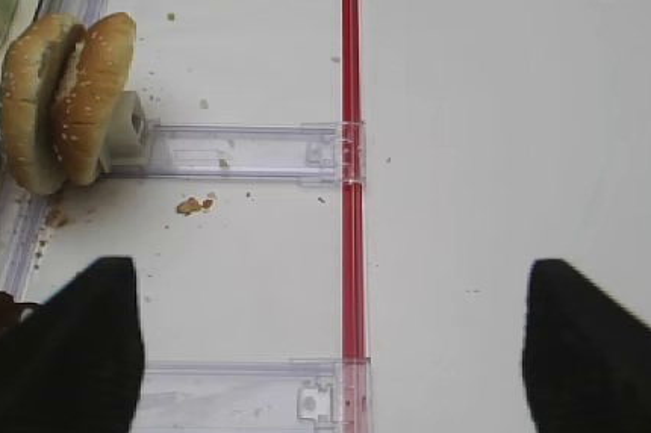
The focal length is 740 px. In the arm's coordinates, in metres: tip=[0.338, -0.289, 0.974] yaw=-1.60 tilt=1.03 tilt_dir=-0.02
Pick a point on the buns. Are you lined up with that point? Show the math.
Buns: at (67, 102)
Where the gripper would land, going straight down: below the image
Gap right in the image ≈ -0.122 m
Gap up in the image ≈ 0.161 m
Image right, in the arm's axes = (cos(yaw), sin(yaw)) = (cos(-1.60), sin(-1.60)) = (-0.029, -1.000)
Image up, in the arm's axes = (-sin(yaw), cos(yaw)) = (1.000, -0.029)
Move = gap right × image right + gap up × image up = -0.122 × (-0.029, -1.000) + 0.161 × (1.000, -0.029) = (0.165, 0.117) m
New position = tip + move = (0.338, -0.289) + (0.165, 0.117) = (0.503, -0.172) m
Distance to move = √(0.165² + 0.117²) = 0.202 m
Lined up (within 0.02 m)? 0.202 ≥ 0.02, so no
